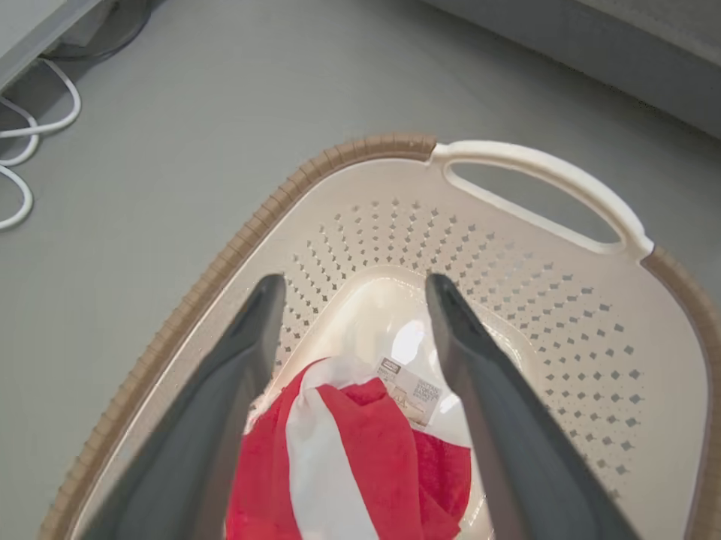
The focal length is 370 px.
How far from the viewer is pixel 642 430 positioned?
17.1cm

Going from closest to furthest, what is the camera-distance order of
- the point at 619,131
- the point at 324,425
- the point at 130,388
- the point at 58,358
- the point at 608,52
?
the point at 130,388
the point at 324,425
the point at 608,52
the point at 58,358
the point at 619,131

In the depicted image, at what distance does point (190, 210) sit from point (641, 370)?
0.378 m

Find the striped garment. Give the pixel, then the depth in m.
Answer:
(338,458), 0.202 m

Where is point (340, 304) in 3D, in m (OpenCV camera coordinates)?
(-0.017, 0.029, 0.313)

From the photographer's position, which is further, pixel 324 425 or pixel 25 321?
pixel 25 321

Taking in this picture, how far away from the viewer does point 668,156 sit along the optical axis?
0.355 m

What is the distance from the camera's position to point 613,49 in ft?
0.928

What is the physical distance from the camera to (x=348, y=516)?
0.193m

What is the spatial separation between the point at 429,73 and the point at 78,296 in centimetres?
42.8

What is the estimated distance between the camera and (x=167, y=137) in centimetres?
39.6

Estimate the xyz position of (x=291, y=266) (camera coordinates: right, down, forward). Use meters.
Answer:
(-0.044, -0.002, 0.234)

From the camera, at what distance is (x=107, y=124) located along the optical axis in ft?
1.330

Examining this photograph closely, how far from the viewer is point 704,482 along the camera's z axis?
0.136 meters

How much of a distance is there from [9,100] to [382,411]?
536 millimetres

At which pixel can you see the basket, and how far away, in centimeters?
(353, 150), 19.5 centimeters

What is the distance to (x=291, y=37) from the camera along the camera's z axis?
0.435 m

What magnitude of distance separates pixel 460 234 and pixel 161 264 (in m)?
0.277
